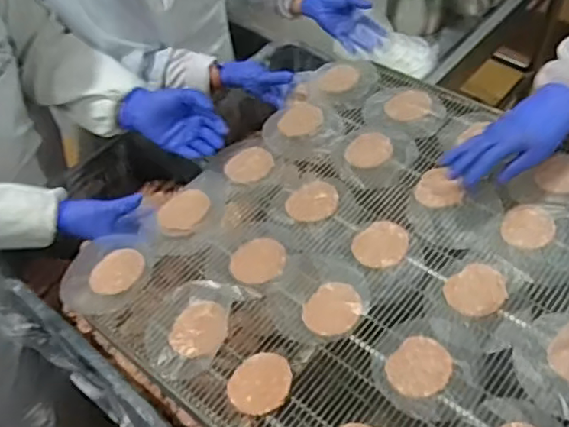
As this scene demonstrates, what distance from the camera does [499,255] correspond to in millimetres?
752

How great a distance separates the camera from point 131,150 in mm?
1124

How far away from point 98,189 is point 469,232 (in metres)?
0.666

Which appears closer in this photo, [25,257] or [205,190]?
[205,190]

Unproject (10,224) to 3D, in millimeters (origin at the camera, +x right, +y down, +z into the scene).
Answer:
(-369, 15, 846)

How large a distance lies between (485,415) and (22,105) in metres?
0.819

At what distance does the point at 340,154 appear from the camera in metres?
0.910

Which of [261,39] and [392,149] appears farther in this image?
[261,39]

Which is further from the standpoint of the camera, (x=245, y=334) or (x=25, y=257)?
(x=25, y=257)

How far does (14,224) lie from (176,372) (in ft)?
1.080

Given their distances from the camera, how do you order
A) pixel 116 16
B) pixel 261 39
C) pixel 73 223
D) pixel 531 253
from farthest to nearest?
1. pixel 261 39
2. pixel 116 16
3. pixel 73 223
4. pixel 531 253

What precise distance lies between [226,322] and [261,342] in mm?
53

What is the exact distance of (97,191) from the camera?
3.659 feet

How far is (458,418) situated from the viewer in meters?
0.625

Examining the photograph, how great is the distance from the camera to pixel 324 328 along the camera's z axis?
0.710m

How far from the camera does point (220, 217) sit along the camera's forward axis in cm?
83.1

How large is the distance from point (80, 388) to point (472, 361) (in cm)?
72.5

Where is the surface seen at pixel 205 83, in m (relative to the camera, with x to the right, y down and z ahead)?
(-0.137, -0.224, 1.063)

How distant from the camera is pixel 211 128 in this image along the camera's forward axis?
0.922 meters

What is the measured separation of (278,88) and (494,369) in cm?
61.0

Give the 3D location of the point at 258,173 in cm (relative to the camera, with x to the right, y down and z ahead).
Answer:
(-3.7, -5.7, 87.9)

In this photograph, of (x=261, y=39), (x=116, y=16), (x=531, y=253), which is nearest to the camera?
(x=531, y=253)

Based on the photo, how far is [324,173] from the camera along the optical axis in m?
0.871
